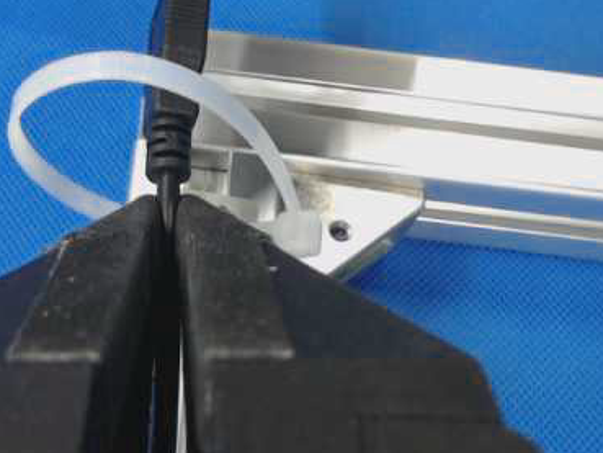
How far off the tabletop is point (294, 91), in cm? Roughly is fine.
3

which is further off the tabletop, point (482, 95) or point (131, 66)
point (131, 66)

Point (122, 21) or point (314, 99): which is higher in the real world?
point (314, 99)

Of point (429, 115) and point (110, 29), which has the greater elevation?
point (429, 115)

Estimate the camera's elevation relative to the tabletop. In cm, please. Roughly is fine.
20

